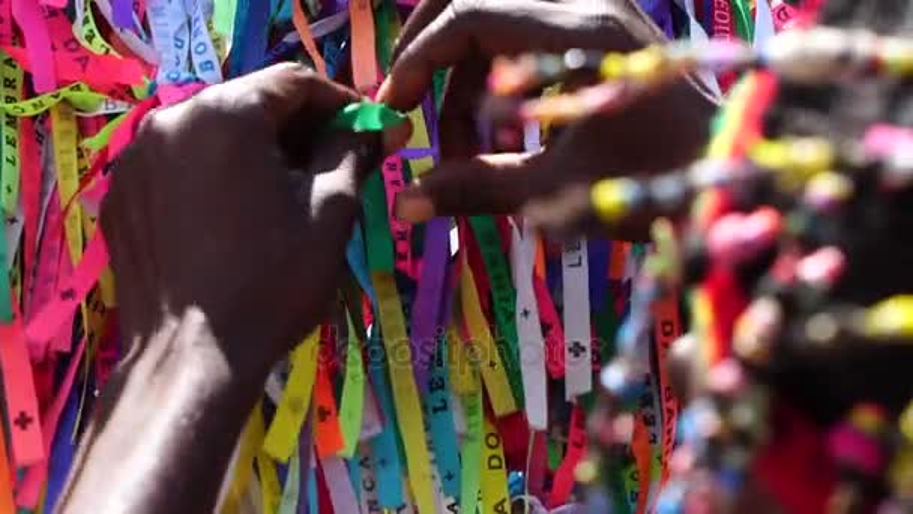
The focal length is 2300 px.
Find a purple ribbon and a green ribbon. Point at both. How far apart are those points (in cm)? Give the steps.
Purple ribbon: pixel (430, 278), depth ≈ 90.6 cm
Green ribbon: pixel (367, 117), depth ≈ 84.3 cm
Gap across the image ≈ 6.4 cm
Depth gap = 90.6 − 84.3 = 6.3 cm
Distance = √(gap across the image² + depth gap²) = √(6.4² + 6.3²) = 9.0 cm
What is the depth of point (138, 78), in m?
0.900
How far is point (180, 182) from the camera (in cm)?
81.9
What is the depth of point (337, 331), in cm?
90.8
